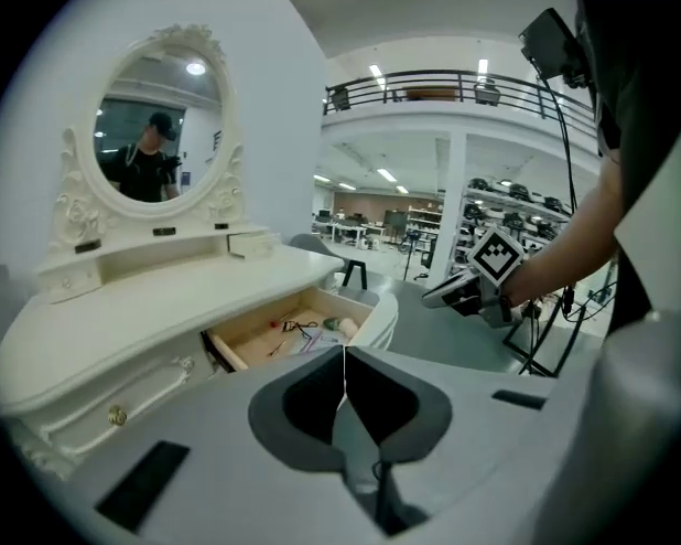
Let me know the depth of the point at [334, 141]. Estimated at 271.4cm.
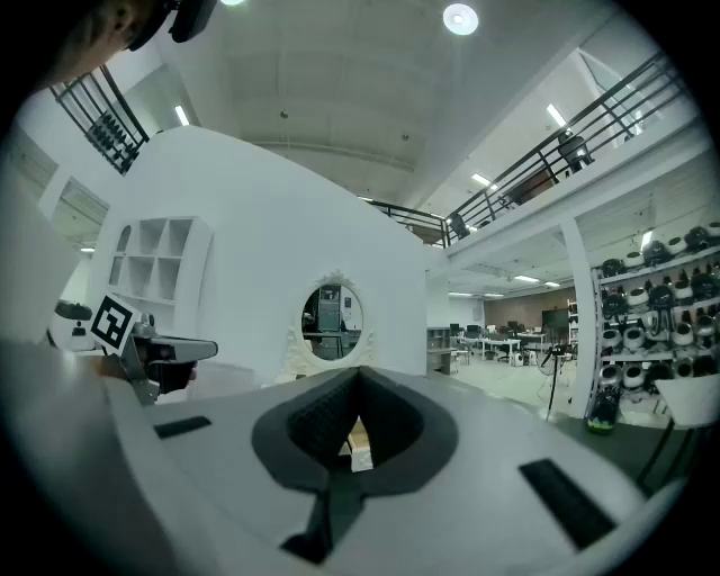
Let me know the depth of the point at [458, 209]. Estimated at 331.0cm.
